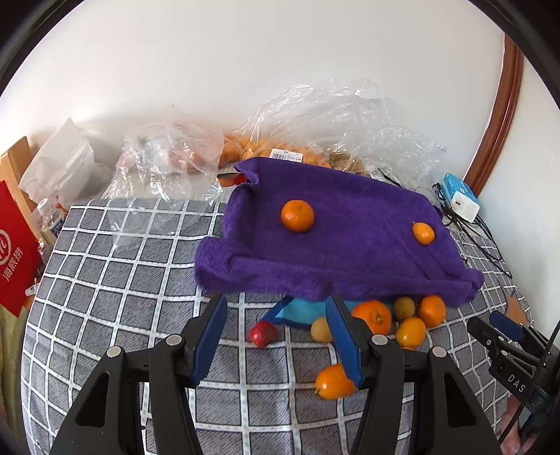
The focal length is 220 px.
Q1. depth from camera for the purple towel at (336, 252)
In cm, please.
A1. 25

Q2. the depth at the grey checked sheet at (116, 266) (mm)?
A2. 197

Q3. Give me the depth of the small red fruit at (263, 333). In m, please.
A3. 0.16

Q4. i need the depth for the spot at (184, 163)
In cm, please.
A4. 27

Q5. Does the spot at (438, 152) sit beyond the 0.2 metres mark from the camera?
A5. yep

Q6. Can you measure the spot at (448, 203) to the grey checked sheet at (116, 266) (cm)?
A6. 63

